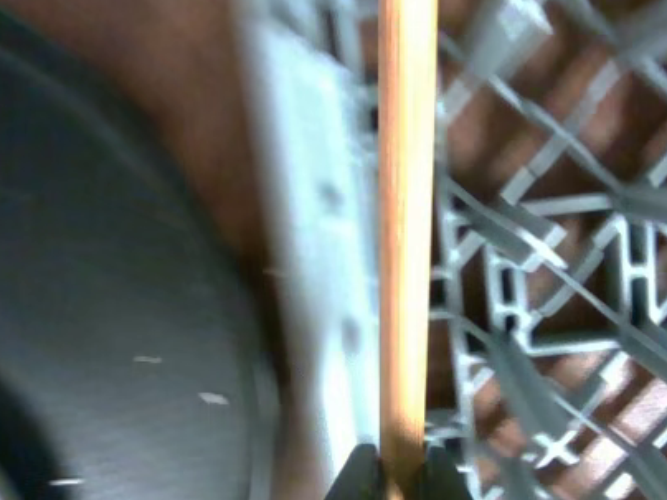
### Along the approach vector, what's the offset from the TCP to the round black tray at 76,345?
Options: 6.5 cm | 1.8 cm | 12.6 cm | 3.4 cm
12.6 cm

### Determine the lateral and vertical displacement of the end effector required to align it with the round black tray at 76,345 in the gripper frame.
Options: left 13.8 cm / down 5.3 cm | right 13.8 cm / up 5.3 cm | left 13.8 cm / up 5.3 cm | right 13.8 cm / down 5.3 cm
left 13.8 cm / down 5.3 cm

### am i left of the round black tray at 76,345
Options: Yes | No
No

